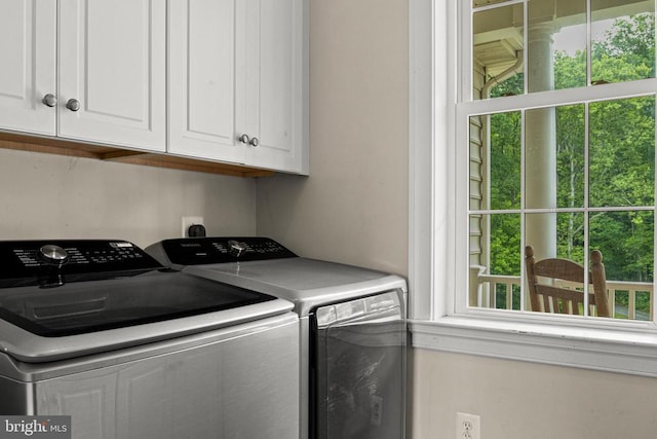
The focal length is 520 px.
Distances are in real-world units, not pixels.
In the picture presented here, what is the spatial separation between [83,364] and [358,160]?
1.40 m

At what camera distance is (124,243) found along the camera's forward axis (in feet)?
5.41

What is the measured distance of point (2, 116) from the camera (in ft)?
3.98

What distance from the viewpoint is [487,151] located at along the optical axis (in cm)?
200

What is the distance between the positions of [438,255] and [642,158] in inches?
29.3

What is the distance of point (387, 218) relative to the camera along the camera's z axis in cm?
201

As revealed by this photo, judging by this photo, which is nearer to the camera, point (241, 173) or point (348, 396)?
point (348, 396)

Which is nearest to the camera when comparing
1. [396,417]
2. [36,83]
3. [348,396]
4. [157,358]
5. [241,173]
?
[157,358]

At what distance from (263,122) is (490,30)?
94 cm

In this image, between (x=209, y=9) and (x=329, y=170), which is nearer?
(x=209, y=9)

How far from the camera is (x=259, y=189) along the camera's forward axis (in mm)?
2367

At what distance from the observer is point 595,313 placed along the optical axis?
1788mm

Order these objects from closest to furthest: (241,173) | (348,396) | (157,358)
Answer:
1. (157,358)
2. (348,396)
3. (241,173)

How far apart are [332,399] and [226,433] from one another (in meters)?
0.44

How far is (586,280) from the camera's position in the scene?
5.93ft

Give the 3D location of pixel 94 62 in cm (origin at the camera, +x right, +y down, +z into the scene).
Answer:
(-62, -42, 139)

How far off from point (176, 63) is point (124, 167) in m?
0.42

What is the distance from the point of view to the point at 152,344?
39.6 inches

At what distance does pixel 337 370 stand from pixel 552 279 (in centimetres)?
90

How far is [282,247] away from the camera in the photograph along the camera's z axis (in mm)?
2201

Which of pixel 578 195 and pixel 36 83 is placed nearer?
pixel 36 83

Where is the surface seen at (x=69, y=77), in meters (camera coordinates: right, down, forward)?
(-0.66, -0.36, 1.34)

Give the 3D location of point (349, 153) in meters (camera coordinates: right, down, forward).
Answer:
(0.08, -0.26, 2.11)
